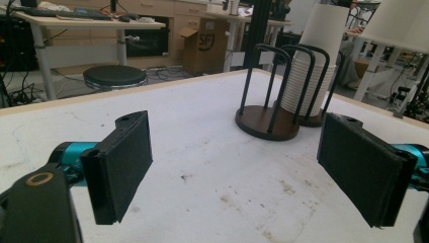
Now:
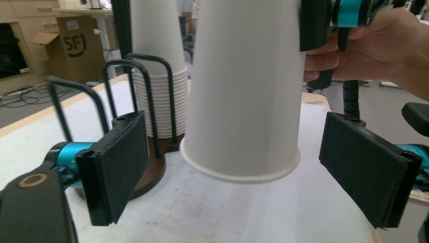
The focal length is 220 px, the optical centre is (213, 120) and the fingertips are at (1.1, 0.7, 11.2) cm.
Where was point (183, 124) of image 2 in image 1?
[317, 108]
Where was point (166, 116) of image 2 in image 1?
[309, 98]
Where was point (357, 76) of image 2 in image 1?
out of view
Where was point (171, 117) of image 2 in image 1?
[311, 100]
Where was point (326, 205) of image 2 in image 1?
out of view
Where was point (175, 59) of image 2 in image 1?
[333, 55]
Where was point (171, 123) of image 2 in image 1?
[309, 104]
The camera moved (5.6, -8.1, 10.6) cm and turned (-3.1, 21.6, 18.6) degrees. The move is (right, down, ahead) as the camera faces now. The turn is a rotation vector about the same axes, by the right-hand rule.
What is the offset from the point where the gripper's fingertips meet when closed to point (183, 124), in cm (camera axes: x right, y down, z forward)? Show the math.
Match in image 1: (317, 108)
Lens distortion: small
Corrected for the turn = (317, 108) rotated by (3.1, -21.6, -18.6) degrees = (219, 81)
Shift in y = 81 - 124 = -43 px
Pixels from centre = 81 - 120 = -39 px
Depth = (focal length × move down - pixels from centre × move ahead) / shift = (220 × (-8.1) - (-39) × 10.6) / (-43) = (-1782 - (-413.4)) / (-43) = -1368.6 / (-43) = 31.8 cm
Right of the camera = (x - centre x) × depth / focal length = (183 - 213) × 31.8 / 220 = -4.3 cm
Down from the camera = (y - centre y) × depth / focal length = (124 - 120) × 31.8 / 220 = 0.6 cm
Offset = (right, down, depth) - fingertips = (-4.3, 0.6, 31.8) - (1.1, 0.7, 11.2) = (-5.4, -0.1, 20.6) cm
Between the fingers? no
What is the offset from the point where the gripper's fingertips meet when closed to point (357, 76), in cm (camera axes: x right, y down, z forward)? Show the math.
Match in image 1: out of view, so can't triangulate
Depth by eye ≈ 22.1 cm
Right of the camera ≈ 14.6 cm
Down from the camera ≈ -4.5 cm
Offset = (right, down, depth) - fingertips = (14.6, -4.5, 22.1) - (1.1, 0.7, 11.2) = (13.5, -5.2, 10.9) cm
Between the fingers? no
